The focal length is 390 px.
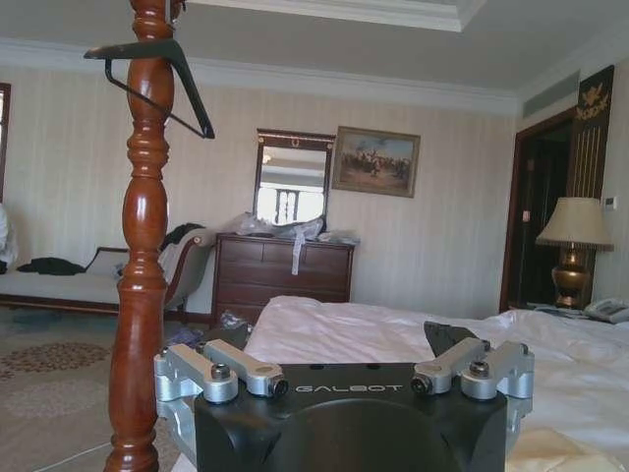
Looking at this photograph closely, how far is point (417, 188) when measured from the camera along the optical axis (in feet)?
12.536

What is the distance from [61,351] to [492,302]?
3.718 metres

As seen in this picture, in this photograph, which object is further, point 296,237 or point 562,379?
point 296,237

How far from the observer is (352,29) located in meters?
2.915

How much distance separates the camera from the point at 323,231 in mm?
3672

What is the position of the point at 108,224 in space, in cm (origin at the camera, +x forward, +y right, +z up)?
(371.1, -200.4, 16.2)

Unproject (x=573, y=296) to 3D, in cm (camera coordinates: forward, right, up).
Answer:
(250.9, 167.4, -35.8)

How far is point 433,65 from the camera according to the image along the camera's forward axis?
338.7 centimetres

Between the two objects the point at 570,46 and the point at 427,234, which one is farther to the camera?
the point at 427,234

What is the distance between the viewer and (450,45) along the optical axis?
303.0 centimetres

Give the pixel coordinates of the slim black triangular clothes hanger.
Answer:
(157, 73)

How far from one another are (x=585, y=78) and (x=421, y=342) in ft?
9.214

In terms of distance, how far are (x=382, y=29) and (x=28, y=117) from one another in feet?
11.061

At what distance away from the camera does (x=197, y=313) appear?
373.4cm

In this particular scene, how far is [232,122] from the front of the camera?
373.7 centimetres

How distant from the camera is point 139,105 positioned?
0.693 meters

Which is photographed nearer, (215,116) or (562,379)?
(562,379)

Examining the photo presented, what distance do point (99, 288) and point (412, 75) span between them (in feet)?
10.796
